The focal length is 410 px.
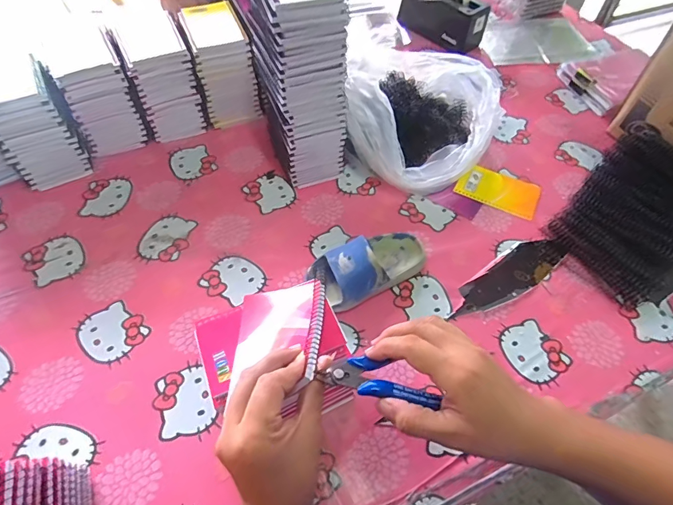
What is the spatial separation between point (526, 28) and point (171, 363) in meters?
1.082

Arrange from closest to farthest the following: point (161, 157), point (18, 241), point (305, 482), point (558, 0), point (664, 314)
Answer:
point (305, 482) < point (664, 314) < point (18, 241) < point (161, 157) < point (558, 0)

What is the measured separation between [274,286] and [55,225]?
13.88 inches

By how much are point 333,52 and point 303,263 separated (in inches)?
11.16

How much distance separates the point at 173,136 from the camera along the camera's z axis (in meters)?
0.737

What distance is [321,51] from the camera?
1.661 feet

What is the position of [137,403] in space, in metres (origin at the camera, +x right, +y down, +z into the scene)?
(-0.232, 0.175, 0.486)

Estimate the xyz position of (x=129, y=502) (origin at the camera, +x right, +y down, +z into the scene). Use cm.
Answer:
(-21.2, 25.6, 43.0)

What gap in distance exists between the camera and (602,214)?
611 mm

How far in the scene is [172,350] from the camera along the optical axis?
525 millimetres

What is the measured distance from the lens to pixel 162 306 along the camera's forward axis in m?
0.559

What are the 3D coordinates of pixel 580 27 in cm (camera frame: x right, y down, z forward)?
(60.4, -55.7, 99.0)

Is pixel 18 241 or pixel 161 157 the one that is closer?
pixel 18 241

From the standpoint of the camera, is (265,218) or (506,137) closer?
(265,218)

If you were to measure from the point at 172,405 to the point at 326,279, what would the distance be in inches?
9.51

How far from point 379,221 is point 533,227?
0.785 ft

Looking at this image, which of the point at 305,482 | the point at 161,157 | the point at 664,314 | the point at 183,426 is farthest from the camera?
the point at 161,157

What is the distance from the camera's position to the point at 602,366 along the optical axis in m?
0.507

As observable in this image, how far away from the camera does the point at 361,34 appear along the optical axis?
1.026 metres

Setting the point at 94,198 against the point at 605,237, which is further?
the point at 94,198

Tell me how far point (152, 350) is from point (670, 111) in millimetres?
848

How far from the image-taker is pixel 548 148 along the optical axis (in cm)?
74.4

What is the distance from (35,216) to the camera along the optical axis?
639 mm
